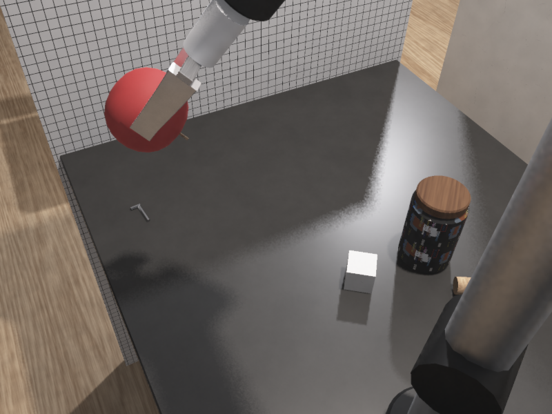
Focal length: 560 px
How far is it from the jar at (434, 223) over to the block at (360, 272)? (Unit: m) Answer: 0.115
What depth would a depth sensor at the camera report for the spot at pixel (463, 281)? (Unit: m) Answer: 0.752
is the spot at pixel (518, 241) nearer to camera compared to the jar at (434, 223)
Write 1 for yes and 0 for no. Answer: 1
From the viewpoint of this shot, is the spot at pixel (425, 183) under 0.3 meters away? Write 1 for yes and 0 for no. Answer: 0
